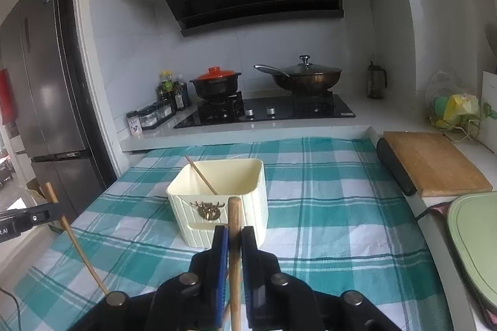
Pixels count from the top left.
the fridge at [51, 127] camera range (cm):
102
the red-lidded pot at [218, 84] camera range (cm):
102
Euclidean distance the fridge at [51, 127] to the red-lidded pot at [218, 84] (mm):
953
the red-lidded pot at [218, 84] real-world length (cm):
23
